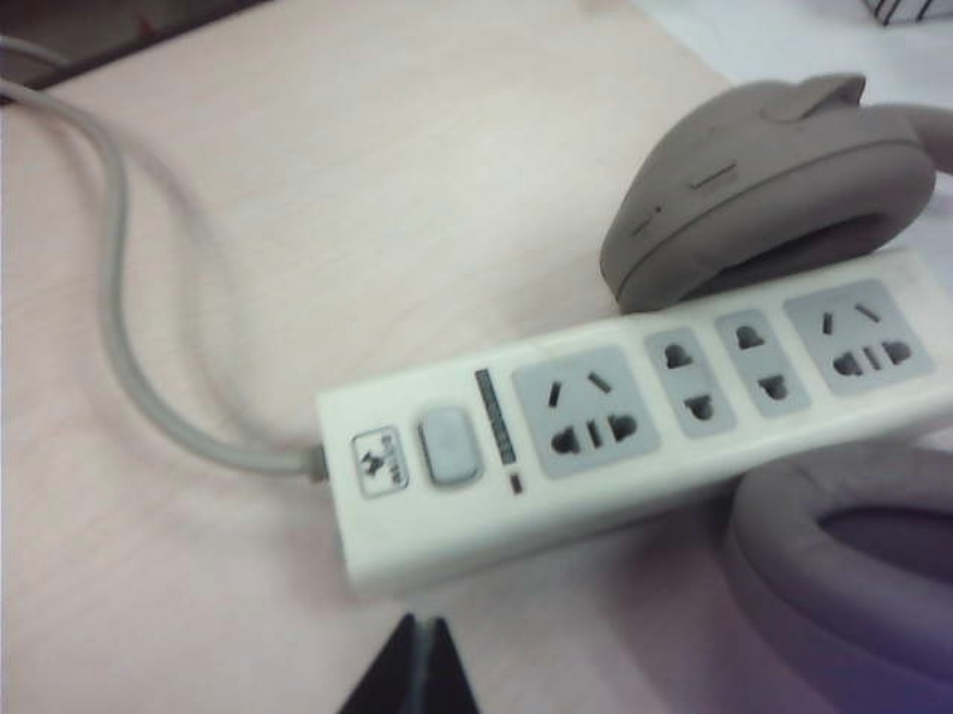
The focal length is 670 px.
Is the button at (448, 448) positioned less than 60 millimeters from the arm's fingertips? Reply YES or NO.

NO

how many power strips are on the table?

there's one power strip.

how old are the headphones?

can't tell from the photo

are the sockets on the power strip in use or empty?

they're all empty

